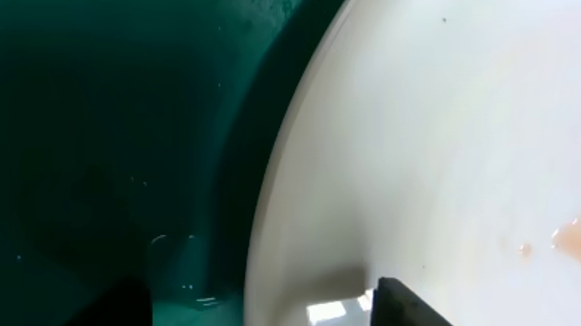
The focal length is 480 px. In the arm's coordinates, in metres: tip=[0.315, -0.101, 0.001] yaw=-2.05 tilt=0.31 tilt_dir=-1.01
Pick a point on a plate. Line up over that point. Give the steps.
Plate: pixel (481, 127)
Where the gripper would land: (254, 294)
Gap right in the image ≈ 0.048 m
Gap up in the image ≈ 0.034 m
Image right, in the arm's axes = (cos(yaw), sin(yaw)) = (cos(-2.05), sin(-2.05)) = (-0.461, -0.887)
Image up, in the arm's axes = (-sin(yaw), cos(yaw)) = (0.887, -0.461)
Move = gap right · image right + gap up · image up = 0.048 · (-0.461, -0.887) + 0.034 · (0.887, -0.461) = (0.008, -0.058) m
Goal = tip + move = (0.315, -0.101) + (0.008, -0.058) = (0.323, -0.159) m
Distance to move = √(0.008² + (-0.058)²) = 0.059 m
Lined up before the move (within 0.02 m)? 0.059 ≥ 0.02, so no
